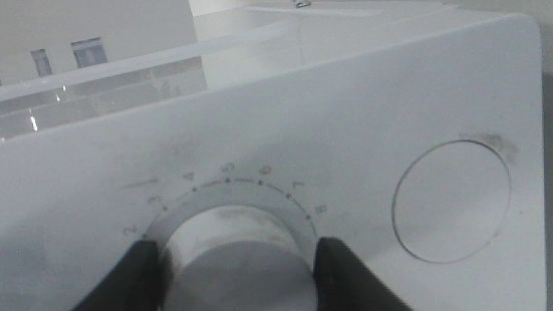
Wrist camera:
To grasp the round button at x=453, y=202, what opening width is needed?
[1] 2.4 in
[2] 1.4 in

2

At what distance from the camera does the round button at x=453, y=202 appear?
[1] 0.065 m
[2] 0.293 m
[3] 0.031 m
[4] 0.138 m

4

